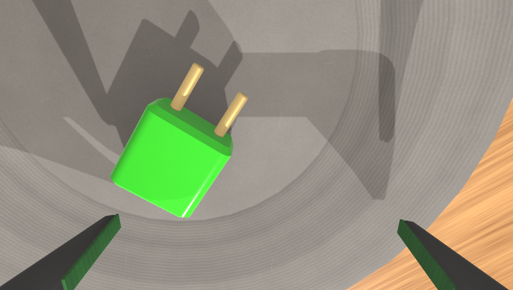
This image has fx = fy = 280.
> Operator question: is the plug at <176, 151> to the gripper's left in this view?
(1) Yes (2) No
1
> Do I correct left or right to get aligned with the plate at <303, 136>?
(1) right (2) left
1
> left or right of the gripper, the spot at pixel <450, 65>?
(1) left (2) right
2
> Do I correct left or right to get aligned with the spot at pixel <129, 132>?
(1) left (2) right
1
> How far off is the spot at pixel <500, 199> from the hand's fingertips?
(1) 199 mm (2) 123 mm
2
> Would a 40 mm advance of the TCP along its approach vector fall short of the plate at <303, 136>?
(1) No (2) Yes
1
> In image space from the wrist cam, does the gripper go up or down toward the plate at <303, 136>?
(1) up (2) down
1
